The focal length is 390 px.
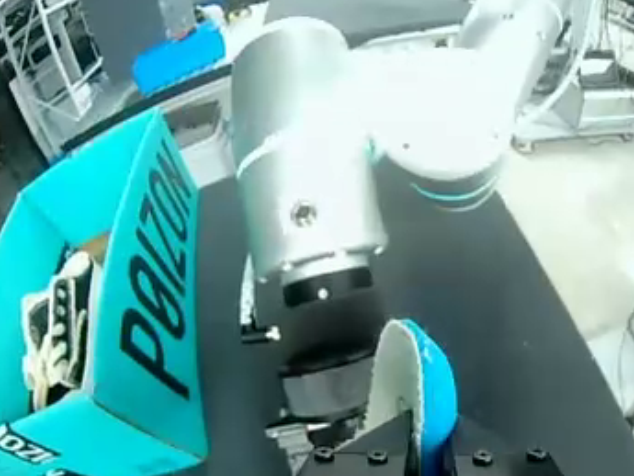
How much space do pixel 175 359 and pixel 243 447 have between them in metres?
0.10

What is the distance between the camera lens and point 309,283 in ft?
0.75

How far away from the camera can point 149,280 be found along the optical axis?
341 millimetres

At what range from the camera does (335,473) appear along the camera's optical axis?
0.07 metres

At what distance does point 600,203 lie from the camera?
4.205 ft

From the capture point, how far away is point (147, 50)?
3.675 feet

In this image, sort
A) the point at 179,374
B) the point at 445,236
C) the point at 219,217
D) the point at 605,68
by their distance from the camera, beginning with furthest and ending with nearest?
the point at 605,68, the point at 219,217, the point at 445,236, the point at 179,374

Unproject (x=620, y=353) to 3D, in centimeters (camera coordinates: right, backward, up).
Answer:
(82.9, -80.2, -31.7)

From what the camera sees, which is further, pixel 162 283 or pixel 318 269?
pixel 162 283

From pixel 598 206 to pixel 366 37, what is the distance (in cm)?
112.9

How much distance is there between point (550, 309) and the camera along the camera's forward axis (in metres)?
0.32

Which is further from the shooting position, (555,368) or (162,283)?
(162,283)

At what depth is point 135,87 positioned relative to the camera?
120.3 centimetres

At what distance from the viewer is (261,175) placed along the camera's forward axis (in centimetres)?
24.9

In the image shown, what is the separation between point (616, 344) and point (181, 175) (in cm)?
113.2

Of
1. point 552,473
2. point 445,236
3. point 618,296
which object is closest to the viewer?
point 552,473

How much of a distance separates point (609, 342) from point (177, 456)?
1.10 m

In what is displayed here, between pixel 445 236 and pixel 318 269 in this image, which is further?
pixel 445 236

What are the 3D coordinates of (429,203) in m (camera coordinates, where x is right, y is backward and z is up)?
(0.131, -0.446, 0.043)

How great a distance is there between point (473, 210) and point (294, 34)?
0.29 m

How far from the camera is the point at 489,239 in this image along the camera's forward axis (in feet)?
1.29

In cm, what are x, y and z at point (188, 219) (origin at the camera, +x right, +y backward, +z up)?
(-16.9, -48.6, 2.6)

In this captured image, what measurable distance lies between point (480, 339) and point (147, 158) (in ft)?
1.31
